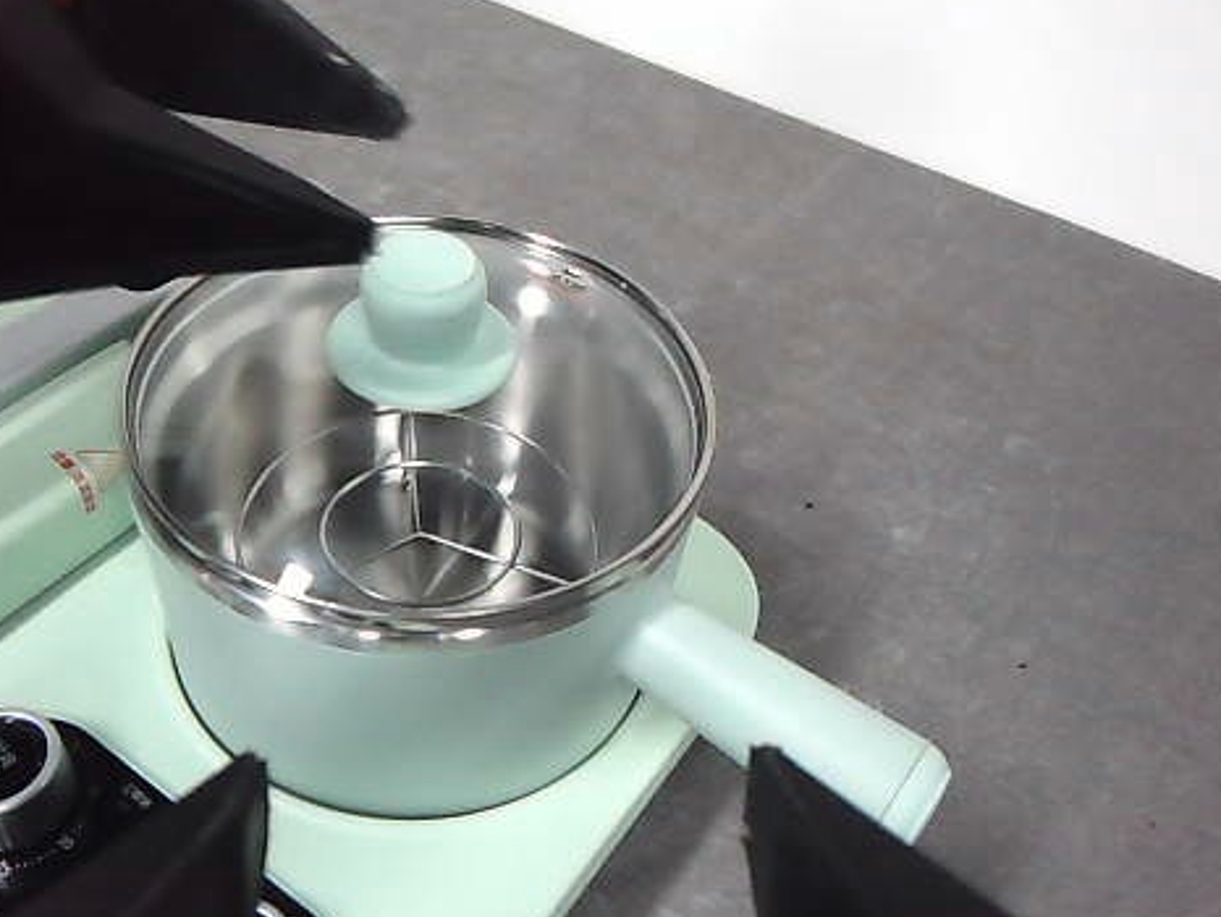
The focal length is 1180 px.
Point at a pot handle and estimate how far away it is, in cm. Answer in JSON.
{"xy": [727, 682], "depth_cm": 29.5}
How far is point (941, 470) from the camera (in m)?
0.522
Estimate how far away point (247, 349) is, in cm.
35.4
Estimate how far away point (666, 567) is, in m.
0.298
